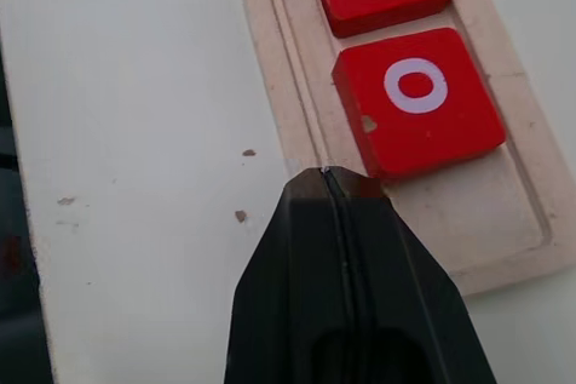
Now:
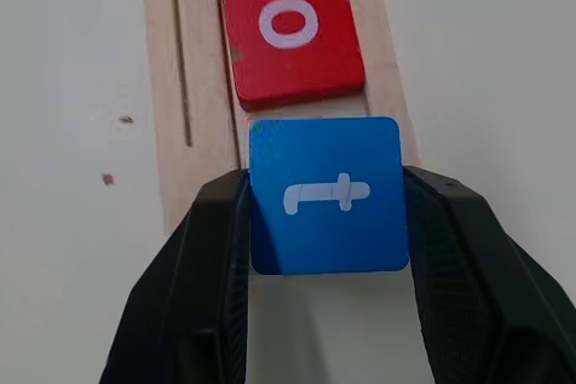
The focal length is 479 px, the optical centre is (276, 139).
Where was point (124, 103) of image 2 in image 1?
[243, 136]
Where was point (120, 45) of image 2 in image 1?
[229, 78]
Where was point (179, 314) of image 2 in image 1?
on the gripper
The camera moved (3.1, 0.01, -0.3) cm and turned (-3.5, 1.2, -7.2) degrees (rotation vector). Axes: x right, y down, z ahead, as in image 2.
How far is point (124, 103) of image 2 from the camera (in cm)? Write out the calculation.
In image 1: (243, 136)
Lens distortion: small
With the camera's turn undone = (243, 136) rotated by (3.5, -1.2, 7.2) degrees = (235, 102)
Parallax in x = 235 - 124 = 111 px
Pixels from centre = 235 - 276 = -41 px
Depth = (focal length * move right - pixels from centre * move ahead) / parallax = (479 * 3.1 - (-41) * (-0.3)) / 111 = (1484.9 - 12.3) / 111 = 1472.6 / 111 = 13.3 cm
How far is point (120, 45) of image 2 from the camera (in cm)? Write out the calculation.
In image 1: (229, 78)
Lens distortion: small
With the camera's turn undone = (229, 78) rotated by (3.5, -1.2, 7.2) degrees = (228, 42)
Parallax in x = 228 - 120 = 108 px
Pixels from centre = 228 - 276 = -48 px
Depth = (focal length * move right - pixels from centre * move ahead) / parallax = (479 * 3.1 - (-48) * (-0.3)) / 108 = (1484.9 - 14.4) / 108 = 1470.5 / 108 = 13.6 cm
